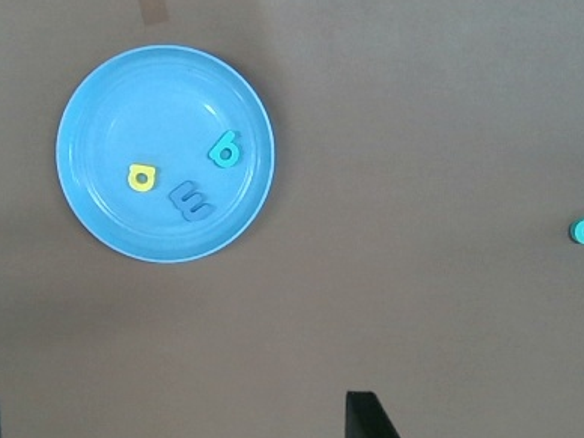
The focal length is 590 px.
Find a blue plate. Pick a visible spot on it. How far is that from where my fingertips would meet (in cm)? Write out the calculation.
Where the fingertips would meet: at (175, 404), depth ≈ 16.4 cm
Blue plate: at (166, 140), depth ≈ 54.5 cm
Ahead = object depth − fingertip depth = 54.5 − 16.4 = 38.1 cm
Right of the fingertips ≈ -3.3 cm
Down from the fingertips ≈ -10.3 cm
Distance = √(ahead² + right² + down²) = √(38.1² + (-3.3)² + (-10.3)²) = 39.6 cm
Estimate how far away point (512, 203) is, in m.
0.559
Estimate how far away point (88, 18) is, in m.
0.533
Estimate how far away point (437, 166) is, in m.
0.554
